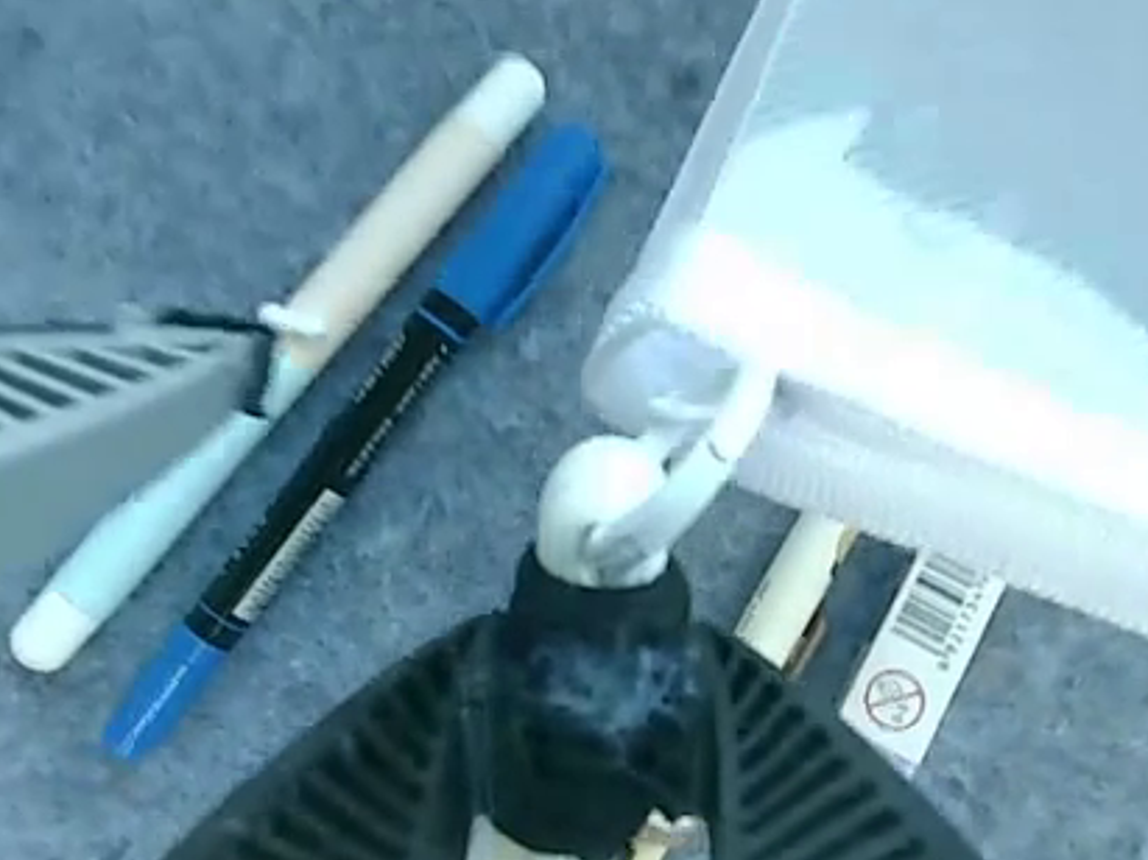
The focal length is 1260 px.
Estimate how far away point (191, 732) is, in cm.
23.1
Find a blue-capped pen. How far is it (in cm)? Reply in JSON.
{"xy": [518, 244], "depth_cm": 23.2}
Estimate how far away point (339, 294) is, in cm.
23.1
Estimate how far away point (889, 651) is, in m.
0.215
